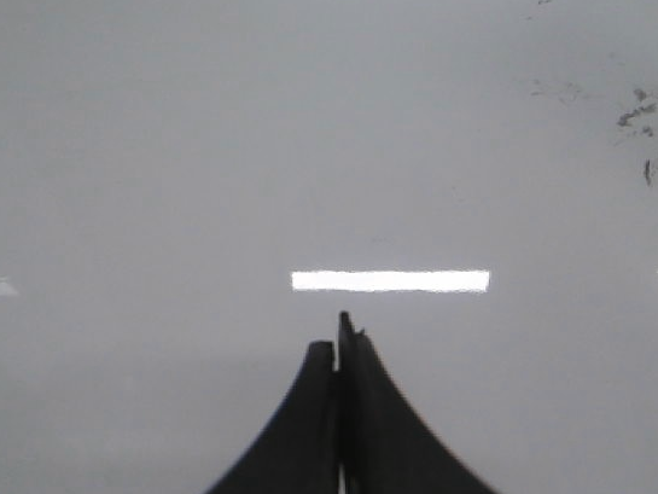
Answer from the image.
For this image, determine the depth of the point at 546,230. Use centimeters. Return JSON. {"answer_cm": 34.1}
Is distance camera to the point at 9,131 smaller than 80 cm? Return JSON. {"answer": true}
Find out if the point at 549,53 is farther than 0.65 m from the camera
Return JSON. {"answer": false}
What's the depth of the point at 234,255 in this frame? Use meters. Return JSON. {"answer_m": 0.341}
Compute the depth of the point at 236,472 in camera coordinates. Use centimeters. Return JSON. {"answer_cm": 7.3}
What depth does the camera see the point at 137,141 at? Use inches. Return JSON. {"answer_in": 13.7}
